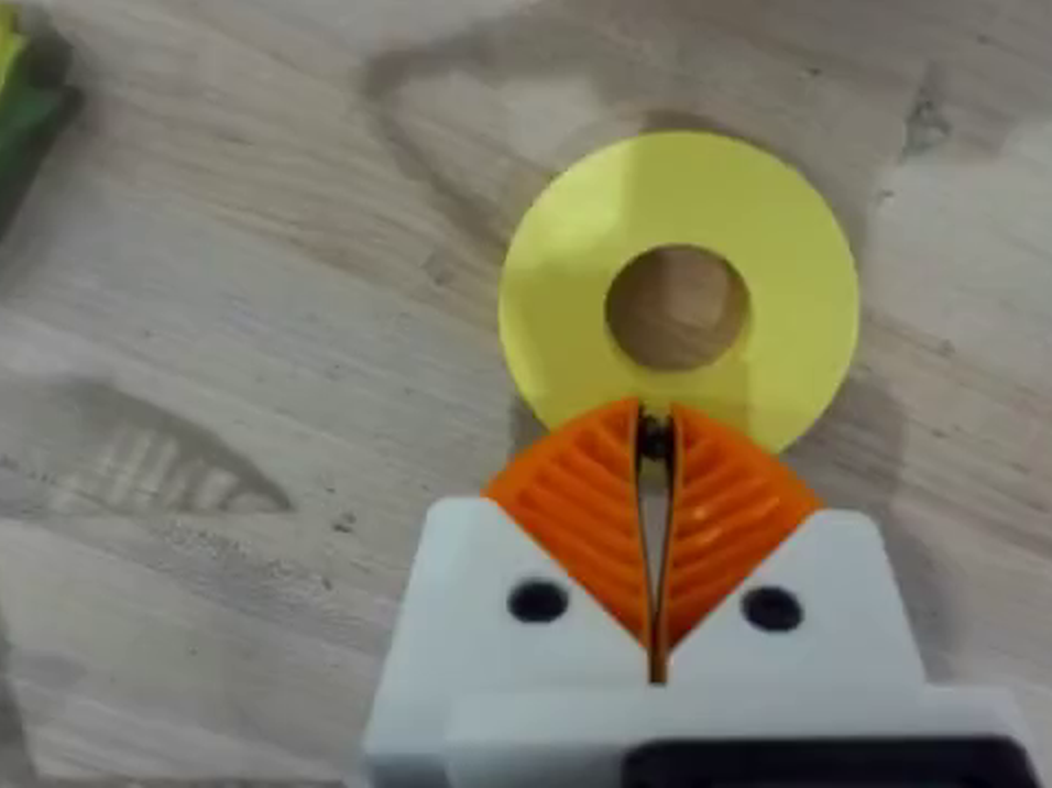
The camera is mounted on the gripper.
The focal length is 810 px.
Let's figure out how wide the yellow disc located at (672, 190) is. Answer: I'd put it at 9.0 cm.
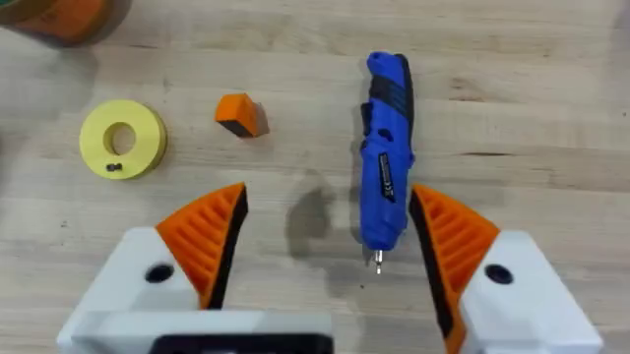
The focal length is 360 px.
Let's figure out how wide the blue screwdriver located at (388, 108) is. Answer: I'd put it at 5.0 cm.
